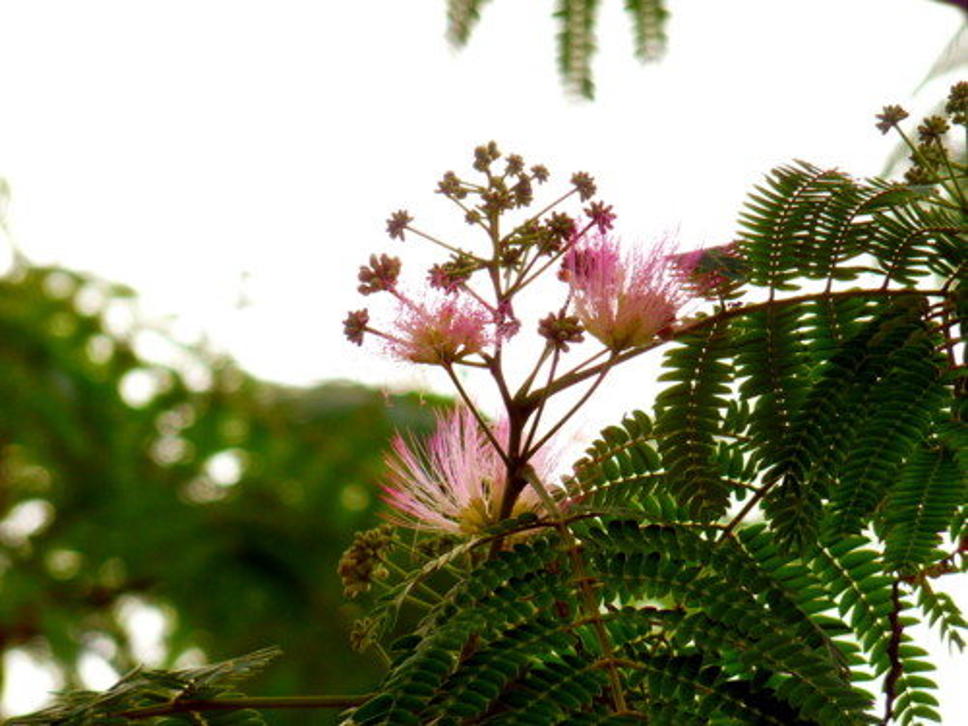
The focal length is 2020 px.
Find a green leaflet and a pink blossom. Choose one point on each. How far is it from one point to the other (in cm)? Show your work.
Green leaflet: at (695, 419), depth ≈ 62.3 cm
Pink blossom: at (453, 477), depth ≈ 66.2 cm
Offset across the image ≈ 7.8 cm
Depth offset = 66.2 - 62.3 = 3.9 cm
Straight-line distance = √(offset across the image² + depth offset²) = √(7.8² + 3.9²) = 8.7 cm
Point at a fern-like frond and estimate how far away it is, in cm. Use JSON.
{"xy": [833, 421], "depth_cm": 60.4}
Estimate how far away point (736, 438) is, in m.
0.63
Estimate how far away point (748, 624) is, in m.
0.55
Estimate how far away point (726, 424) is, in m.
0.63
